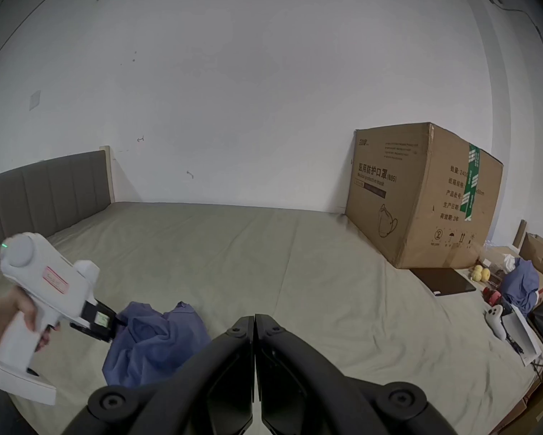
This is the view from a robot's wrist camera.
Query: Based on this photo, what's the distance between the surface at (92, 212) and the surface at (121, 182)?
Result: 11.4 in
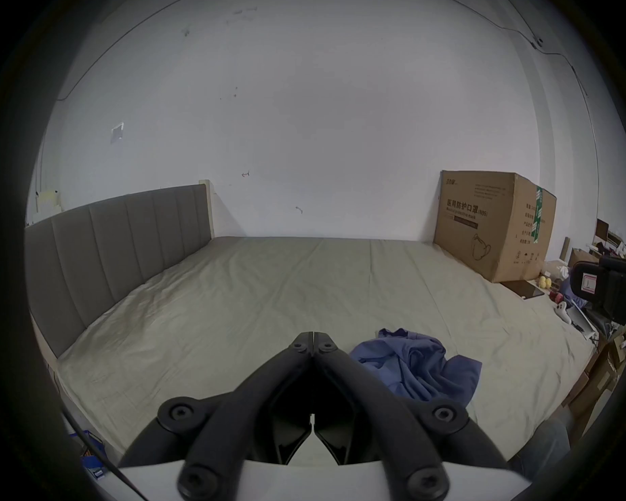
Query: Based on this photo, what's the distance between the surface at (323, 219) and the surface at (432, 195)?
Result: 29.3 in
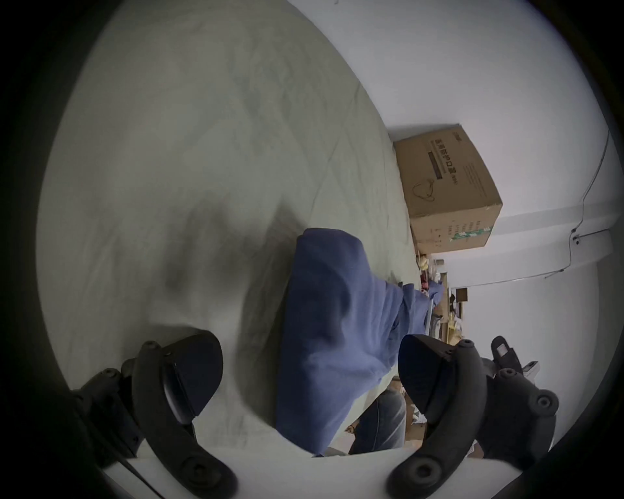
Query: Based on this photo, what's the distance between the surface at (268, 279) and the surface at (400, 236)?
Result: 19.8 in
